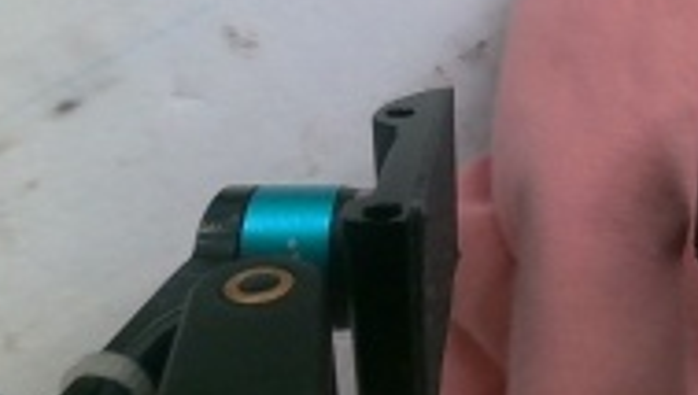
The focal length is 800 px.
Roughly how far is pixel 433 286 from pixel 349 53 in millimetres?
87

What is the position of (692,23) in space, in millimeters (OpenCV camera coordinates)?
(51, -26, 111)

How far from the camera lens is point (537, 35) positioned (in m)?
0.13

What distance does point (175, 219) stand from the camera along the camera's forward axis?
14.4 cm

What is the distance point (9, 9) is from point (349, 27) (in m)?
0.06

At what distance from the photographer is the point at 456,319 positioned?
11.5 cm

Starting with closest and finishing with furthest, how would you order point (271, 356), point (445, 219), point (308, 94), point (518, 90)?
point (271, 356) → point (445, 219) → point (518, 90) → point (308, 94)

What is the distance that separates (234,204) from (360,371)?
2.1 cm

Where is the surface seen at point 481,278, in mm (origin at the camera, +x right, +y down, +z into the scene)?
(19, 11, 113)

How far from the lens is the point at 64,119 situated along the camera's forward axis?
15.2 cm

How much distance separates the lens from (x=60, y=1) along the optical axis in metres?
0.16

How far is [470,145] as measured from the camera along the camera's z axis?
14.8cm

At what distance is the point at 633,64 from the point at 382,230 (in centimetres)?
5.7

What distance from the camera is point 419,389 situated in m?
0.08

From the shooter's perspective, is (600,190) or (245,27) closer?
(600,190)

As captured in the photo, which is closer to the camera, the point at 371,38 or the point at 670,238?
the point at 670,238

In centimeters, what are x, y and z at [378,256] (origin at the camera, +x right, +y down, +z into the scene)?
(0.3, 0.5, 7.5)

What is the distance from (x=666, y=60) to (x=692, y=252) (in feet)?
0.09

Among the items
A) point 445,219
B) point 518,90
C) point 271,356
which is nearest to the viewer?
point 271,356

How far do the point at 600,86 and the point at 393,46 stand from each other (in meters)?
0.06

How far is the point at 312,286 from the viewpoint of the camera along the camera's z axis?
0.07 meters

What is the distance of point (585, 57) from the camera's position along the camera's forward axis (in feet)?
0.38

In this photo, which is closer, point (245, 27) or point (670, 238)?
point (670, 238)
